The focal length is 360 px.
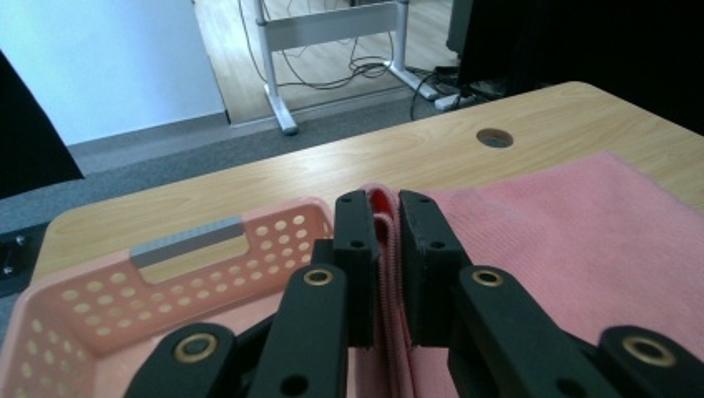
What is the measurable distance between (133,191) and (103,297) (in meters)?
1.37

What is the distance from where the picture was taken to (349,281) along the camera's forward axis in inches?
3.16

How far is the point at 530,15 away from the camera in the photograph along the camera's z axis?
4.491 ft

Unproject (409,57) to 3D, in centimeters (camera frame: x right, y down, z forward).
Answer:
(36.9, -91.6, 231.6)

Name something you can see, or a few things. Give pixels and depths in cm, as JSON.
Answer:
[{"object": "cloth", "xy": [583, 249], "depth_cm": 33.8}]

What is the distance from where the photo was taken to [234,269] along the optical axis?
29.5 cm

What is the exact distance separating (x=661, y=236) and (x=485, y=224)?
165 millimetres

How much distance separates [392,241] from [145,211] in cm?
39.1

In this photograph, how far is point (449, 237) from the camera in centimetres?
8.1

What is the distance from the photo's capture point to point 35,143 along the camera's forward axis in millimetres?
1019

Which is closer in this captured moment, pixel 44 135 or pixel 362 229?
pixel 362 229

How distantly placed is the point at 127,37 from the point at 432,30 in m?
2.07

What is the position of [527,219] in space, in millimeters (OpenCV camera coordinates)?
(180, 21, 369)

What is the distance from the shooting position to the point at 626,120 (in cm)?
51.7

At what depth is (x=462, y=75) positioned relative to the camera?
1589 mm

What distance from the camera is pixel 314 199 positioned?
0.29 metres

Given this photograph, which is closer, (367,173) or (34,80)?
(367,173)
